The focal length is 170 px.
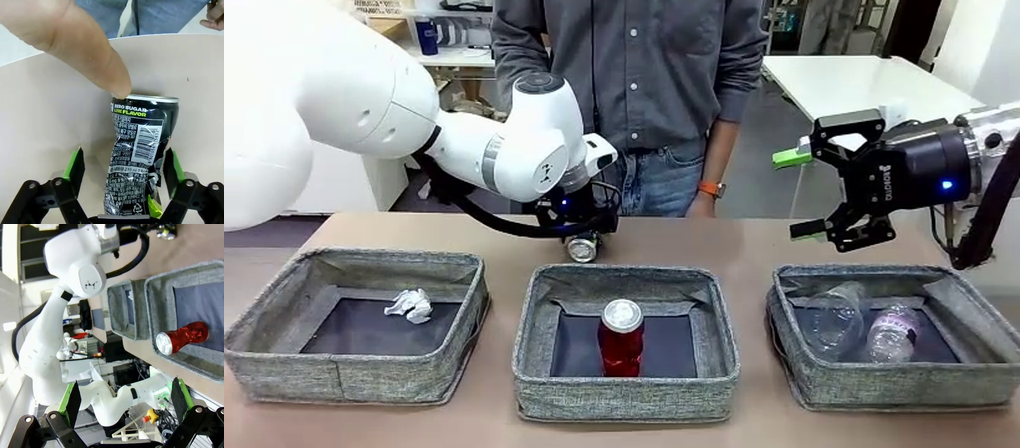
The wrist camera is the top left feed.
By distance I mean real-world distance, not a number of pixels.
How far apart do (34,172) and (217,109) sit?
0.196 metres

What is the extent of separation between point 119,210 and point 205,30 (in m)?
1.313

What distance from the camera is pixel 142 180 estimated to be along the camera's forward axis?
0.112 m

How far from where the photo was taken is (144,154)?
11.1cm

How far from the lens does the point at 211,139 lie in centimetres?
15.0

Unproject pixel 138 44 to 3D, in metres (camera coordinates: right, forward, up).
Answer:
(0.023, 0.140, 0.060)

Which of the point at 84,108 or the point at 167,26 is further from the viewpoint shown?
the point at 167,26

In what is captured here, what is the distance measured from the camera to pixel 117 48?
141 millimetres

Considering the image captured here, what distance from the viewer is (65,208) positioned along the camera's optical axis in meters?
0.076

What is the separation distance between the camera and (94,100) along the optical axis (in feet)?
0.479

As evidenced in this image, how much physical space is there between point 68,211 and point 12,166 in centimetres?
11.5

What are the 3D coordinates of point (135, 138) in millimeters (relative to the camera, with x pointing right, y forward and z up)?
(15, 111, -17)

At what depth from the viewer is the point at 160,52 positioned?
5.58 inches

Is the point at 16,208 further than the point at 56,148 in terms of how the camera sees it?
No

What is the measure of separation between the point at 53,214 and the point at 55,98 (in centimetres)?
12.8

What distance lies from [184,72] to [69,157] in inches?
5.21

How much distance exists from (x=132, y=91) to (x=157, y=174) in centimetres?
7.2

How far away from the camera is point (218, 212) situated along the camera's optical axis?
0.227 ft

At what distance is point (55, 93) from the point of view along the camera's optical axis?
0.476ft

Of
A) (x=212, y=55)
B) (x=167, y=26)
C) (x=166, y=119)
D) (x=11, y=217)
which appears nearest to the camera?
(x=11, y=217)

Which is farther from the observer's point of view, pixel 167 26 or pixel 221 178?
pixel 167 26

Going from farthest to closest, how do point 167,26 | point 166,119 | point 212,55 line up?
point 167,26, point 212,55, point 166,119

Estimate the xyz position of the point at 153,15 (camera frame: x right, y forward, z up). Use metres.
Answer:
(0.106, 0.379, 0.250)
